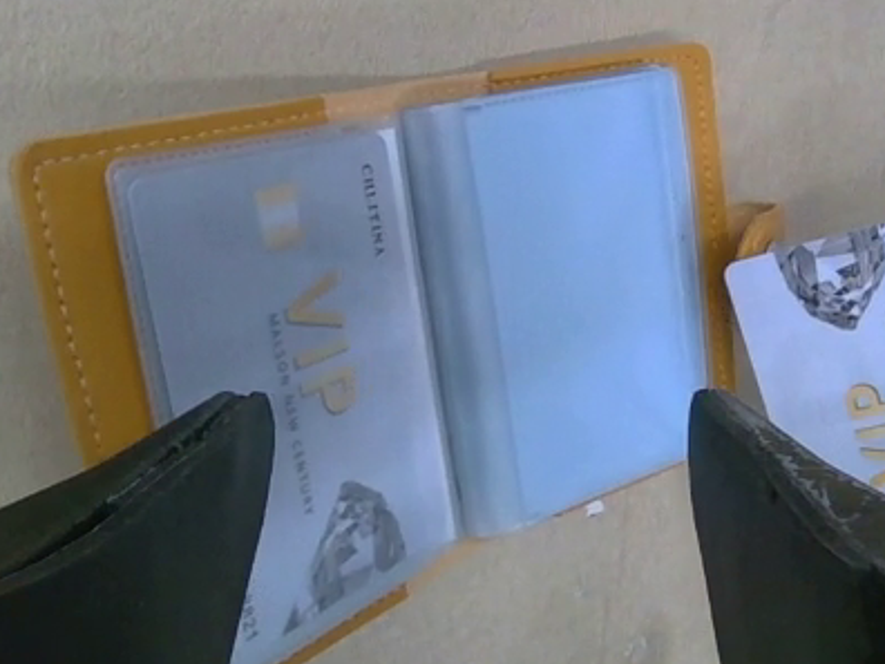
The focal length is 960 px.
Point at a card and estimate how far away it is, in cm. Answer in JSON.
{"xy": [264, 229], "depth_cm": 16.7}
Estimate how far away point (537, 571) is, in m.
0.230
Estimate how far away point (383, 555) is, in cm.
18.9
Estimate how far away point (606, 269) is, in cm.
21.5
